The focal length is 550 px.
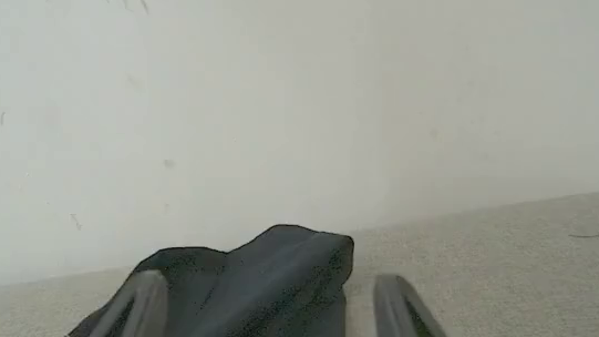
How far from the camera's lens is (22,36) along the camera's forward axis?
505 mm

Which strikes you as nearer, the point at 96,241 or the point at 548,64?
the point at 548,64

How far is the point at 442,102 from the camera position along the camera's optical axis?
0.527 meters

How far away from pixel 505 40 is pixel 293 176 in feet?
0.756

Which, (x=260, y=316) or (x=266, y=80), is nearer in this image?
(x=260, y=316)

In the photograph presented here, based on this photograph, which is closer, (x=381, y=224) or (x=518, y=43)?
(x=518, y=43)

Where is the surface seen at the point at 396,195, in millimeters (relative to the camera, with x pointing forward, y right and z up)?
(567, 98, -29)

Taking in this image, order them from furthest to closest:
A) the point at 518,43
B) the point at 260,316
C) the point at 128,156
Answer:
the point at 128,156 > the point at 518,43 > the point at 260,316

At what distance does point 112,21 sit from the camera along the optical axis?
0.499m

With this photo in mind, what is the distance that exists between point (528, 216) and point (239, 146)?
0.272m

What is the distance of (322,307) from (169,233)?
307 mm

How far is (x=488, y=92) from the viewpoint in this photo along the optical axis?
1.710ft

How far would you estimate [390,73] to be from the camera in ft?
1.691

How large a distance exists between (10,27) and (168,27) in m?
0.149

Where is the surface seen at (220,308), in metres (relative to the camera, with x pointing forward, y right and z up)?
(0.320, -0.048, -0.084)

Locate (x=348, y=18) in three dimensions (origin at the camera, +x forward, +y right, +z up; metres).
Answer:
(0.496, 0.041, 0.130)

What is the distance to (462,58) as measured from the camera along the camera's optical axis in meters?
0.509

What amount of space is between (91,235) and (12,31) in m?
0.223

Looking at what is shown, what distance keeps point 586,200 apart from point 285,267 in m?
0.262

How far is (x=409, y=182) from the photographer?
1.840ft

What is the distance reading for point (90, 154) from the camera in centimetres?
55.4

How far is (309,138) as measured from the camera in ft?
1.781

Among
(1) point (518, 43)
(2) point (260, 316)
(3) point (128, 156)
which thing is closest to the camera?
(2) point (260, 316)
